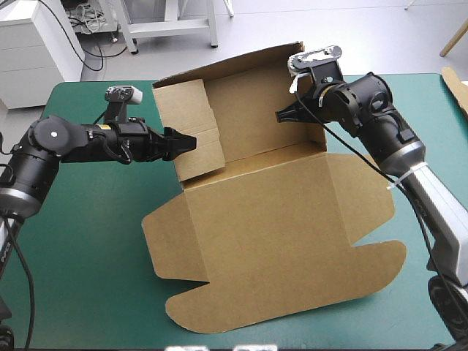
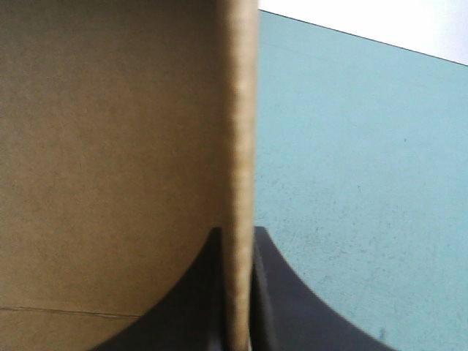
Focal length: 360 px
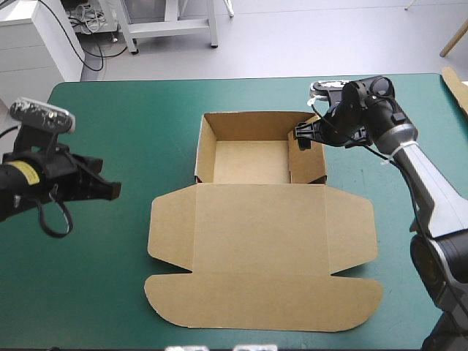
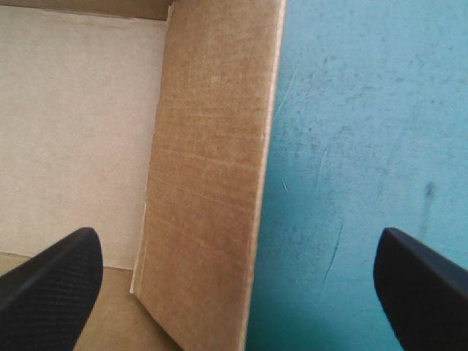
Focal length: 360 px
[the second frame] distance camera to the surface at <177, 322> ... 7 cm
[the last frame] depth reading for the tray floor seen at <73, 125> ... 26 cm
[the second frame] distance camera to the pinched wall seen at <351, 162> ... 42 cm
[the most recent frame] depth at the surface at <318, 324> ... 25 cm
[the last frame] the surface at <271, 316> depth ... 25 cm
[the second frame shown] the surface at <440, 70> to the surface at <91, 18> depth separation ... 32 cm
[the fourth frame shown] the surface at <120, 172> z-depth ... 26 cm
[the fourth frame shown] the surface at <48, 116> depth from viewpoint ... 26 cm
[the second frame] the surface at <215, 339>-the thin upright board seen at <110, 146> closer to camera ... the surface at <215, 339>
